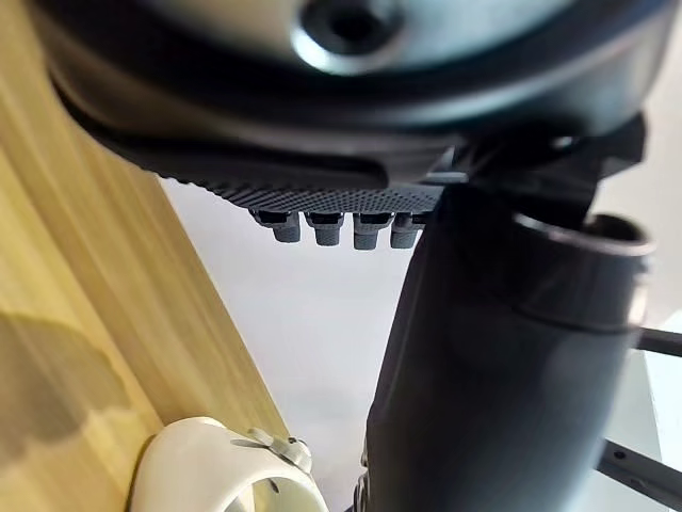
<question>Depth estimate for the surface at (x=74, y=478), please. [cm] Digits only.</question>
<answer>14.9</answer>
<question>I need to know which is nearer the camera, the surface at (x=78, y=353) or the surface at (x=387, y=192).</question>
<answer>surface at (x=387, y=192)</answer>
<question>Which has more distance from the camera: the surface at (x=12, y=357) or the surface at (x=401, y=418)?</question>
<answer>surface at (x=12, y=357)</answer>
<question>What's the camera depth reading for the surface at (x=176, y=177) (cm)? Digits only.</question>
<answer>6.2</answer>
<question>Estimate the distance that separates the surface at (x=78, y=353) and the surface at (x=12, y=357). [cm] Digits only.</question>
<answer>4.0</answer>
